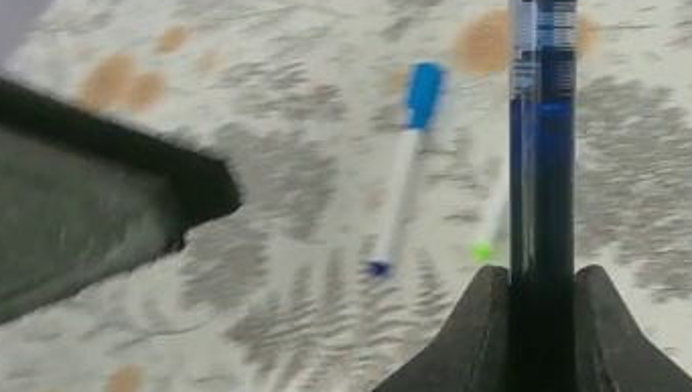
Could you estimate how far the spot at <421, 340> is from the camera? Around 0.381 m.
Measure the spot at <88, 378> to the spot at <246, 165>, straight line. Around 0.135 m.
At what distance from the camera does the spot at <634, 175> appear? Around 0.352 m.
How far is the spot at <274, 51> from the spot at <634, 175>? Around 0.243 m.
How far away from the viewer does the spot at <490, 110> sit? Around 0.412 m.
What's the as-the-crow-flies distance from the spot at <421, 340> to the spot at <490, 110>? Around 0.112 m.
